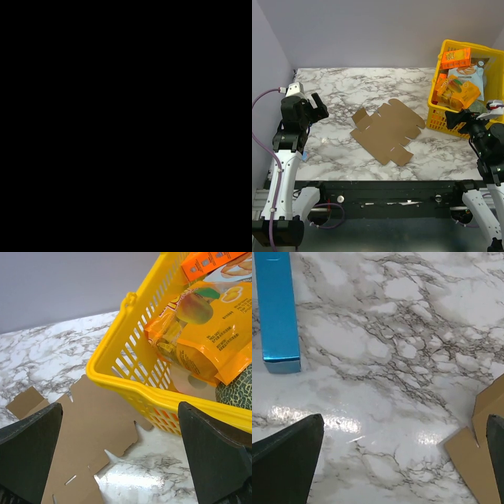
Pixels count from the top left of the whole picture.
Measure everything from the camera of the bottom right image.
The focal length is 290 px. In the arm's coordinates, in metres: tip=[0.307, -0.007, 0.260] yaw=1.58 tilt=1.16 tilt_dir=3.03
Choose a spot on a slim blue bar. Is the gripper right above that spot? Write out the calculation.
Slim blue bar: pixel (275, 291)
Going straight down, the gripper lands at: (360, 448)
Error right in the image: about -0.112 m
Error up in the image: about 0.176 m
Image right, in the arm's axes = (cos(yaw), sin(yaw)) = (cos(1.58), sin(1.58)) = (-0.009, 1.000)
Image up, in the arm's axes = (-sin(yaw), cos(yaw)) = (-1.000, -0.009)
Move = error right * image right + error up * image up = -0.112 * (-0.009, 1.000) + 0.176 * (-1.000, -0.009) = (-0.175, -0.114) m
New position = tip + move = (0.307, -0.007) + (-0.175, -0.114) = (0.132, -0.121) m
Length of the move = sqrt((-0.175)^2 + (-0.114)^2) = 0.209 m
Lined up (within 0.02 m)? 0.209 >= 0.02, so no
